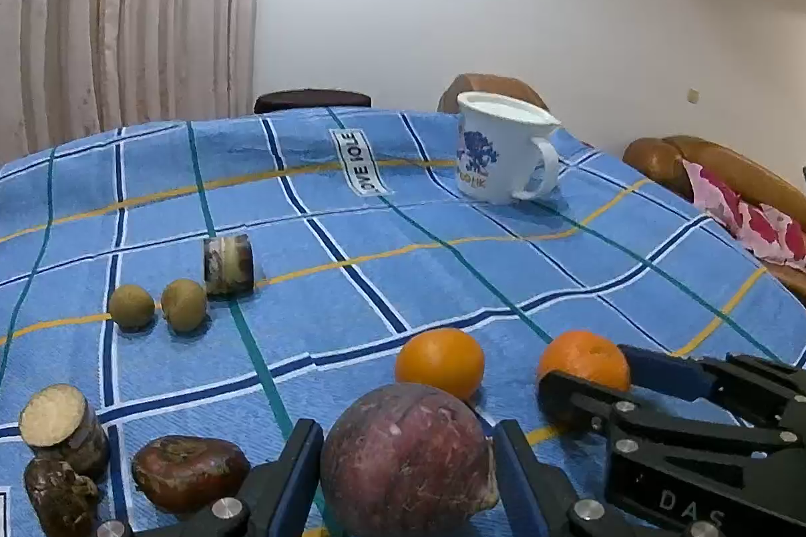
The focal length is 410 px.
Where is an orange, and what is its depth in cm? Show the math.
Location: (446, 359)
Edge pixels: (402, 348), (483, 371)
Size in the image = √((483 - 402)² + (371 - 348)²) = 84 px
Physical size ≈ 3.6 cm
Depth = focal length × physical size / size in the image = 410 × 3.6 / 84 = 17.6 cm
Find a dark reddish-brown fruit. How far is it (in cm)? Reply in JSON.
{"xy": [405, 458], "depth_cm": 9.8}
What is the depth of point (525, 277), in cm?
27.6
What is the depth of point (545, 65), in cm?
203.9
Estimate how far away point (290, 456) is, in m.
0.097
